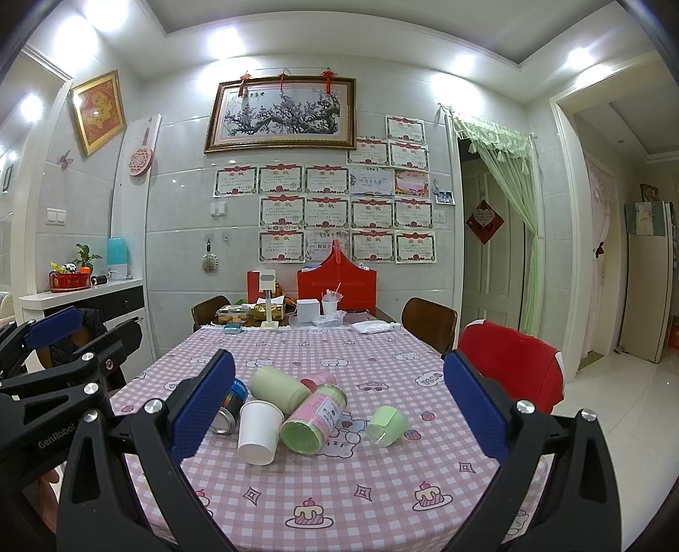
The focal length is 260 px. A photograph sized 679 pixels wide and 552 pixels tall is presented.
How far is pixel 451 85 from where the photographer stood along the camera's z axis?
5.032 feet

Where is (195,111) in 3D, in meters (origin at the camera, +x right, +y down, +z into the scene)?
(-0.986, -1.151, 1.351)

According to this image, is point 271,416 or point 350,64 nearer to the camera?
point 271,416

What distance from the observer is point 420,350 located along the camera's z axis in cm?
76.6

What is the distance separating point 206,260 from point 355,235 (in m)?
0.923

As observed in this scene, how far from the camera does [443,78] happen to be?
152.0 cm

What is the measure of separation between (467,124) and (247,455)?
216.5 centimetres

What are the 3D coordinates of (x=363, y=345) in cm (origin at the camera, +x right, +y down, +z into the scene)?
(8.3, 22.4, 83.4)

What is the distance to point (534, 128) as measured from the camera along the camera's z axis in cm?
158.3

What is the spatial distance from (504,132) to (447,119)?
1.856 feet

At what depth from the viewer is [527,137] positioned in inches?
63.37

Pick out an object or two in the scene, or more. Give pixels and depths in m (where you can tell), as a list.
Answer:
- table [382, 488]: 0.260 m
- small light green cup [387, 425]: 0.344 m
- white paper cup [258, 431]: 0.316 m
- dark can [227, 410]
- red cover [514, 365]: 0.591 m
- pink-and-green tin [313, 419]: 0.343 m

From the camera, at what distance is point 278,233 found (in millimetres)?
1503

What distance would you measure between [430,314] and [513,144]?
1.694 m

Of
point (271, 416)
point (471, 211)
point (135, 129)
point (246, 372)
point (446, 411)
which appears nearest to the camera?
point (271, 416)

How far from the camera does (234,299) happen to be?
1.503m

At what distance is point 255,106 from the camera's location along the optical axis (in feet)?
4.571

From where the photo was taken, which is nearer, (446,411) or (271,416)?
(271,416)
